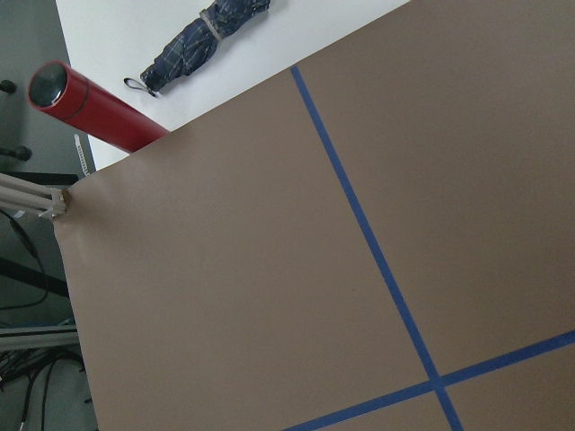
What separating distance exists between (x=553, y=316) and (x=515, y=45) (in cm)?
28.0

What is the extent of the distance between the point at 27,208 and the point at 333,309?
0.42m

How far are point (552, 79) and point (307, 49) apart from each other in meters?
0.34

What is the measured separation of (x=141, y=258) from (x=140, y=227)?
0.133 ft

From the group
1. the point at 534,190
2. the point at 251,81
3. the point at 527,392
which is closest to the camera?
the point at 527,392

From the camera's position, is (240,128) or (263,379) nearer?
(263,379)

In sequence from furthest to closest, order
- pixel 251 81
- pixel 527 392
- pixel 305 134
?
1. pixel 251 81
2. pixel 305 134
3. pixel 527 392

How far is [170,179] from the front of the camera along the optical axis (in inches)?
21.56

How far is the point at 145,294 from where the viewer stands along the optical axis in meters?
0.53

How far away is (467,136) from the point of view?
1.440 ft

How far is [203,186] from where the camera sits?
0.53m

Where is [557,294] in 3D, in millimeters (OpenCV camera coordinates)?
(250, 71, 386)

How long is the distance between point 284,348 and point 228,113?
0.30 metres

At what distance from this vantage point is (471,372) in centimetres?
39.6

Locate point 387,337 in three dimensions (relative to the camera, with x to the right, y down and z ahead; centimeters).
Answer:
(10.1, 12.1, 42.5)

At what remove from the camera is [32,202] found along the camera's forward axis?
0.55 m

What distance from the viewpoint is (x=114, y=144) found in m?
0.56

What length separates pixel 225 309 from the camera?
1.600 ft

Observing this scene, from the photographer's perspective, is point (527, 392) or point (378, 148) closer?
point (527, 392)

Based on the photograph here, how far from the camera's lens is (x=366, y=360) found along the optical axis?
1.403 feet

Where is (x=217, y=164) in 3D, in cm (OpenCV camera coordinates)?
(-8.9, -6.7, 52.8)

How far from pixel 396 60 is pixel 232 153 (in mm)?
224

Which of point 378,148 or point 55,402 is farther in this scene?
point 55,402
